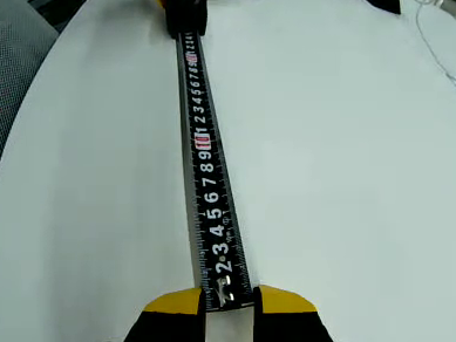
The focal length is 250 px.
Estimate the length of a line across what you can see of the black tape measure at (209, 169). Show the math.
Physical size ≈ 2.5 cm
Edges: (187, 174), (226, 166)
Size in the image = √((226 − 187)² + (174 − 166)²) = 40 px
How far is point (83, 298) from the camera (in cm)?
11.8
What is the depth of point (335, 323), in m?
0.117
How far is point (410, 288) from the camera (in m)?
0.125
